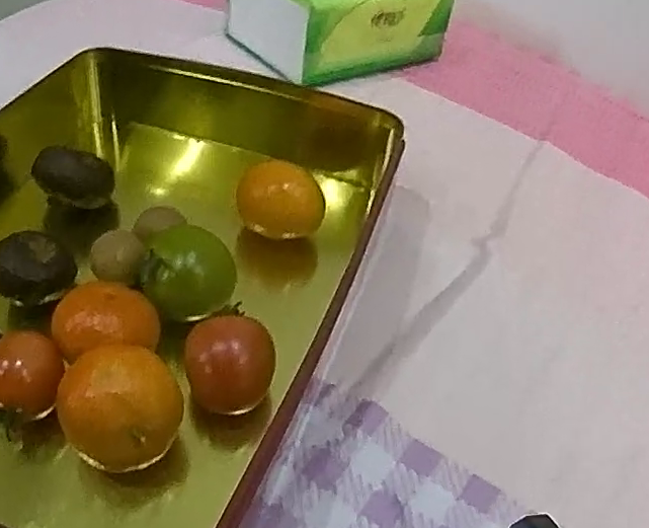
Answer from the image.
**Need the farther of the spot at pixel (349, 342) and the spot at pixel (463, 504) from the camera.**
the spot at pixel (349, 342)

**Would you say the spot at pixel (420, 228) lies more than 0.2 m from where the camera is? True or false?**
true

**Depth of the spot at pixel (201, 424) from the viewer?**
0.213 m

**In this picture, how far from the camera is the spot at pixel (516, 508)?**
0.206 m

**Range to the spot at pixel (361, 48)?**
0.403 m

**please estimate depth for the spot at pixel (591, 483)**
0.218 m

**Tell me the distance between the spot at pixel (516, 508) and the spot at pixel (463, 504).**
0.021 m

